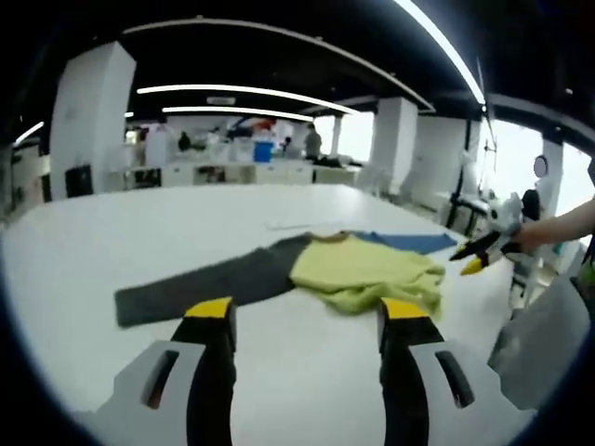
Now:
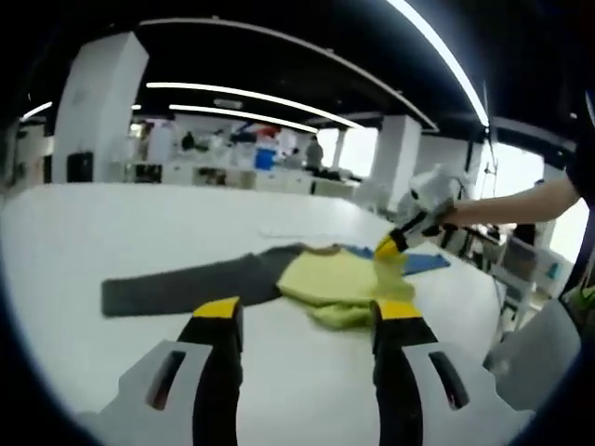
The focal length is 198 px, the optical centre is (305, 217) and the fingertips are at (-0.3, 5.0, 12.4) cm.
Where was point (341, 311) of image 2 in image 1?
[355, 295]
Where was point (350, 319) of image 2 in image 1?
[364, 301]
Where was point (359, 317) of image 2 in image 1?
[373, 299]
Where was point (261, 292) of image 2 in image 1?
[274, 285]
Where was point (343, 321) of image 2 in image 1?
[358, 304]
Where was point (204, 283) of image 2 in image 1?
[217, 282]
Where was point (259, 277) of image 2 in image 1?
[271, 270]
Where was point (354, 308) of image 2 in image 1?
[367, 291]
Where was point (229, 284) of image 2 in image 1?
[241, 280]
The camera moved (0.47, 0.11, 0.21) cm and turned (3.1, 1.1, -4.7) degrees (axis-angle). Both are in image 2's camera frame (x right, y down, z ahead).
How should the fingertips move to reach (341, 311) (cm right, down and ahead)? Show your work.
Match in image 1: (355, 295)
Lens distortion: small
With the camera's turn undone = (355, 295) rotated by (-3.1, -1.1, 4.7) degrees = (345, 311)
Shift in x = 345 - 341 = 4 px, too small to triangulate
Depth by eye ~ 28.0 cm
Right of the camera ~ 5.7 cm
Down from the camera ~ 14.6 cm
Offset = (right, down, depth) - fingertips = (5.7, 14.6, 28.0) - (-0.3, 5.0, 12.4) = (6.0, 9.6, 15.6) cm
Between the fingers? no
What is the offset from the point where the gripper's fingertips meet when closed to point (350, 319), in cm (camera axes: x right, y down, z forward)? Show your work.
Match in image 1: (364, 301)
Lens distortion: too large to triangulate
Depth by eye ~ 27.1 cm
Right of the camera ~ 6.9 cm
Down from the camera ~ 15.6 cm
Offset = (right, down, depth) - fingertips = (6.9, 15.6, 27.1) - (-0.3, 5.0, 12.4) = (7.2, 10.6, 14.7) cm
Between the fingers? no
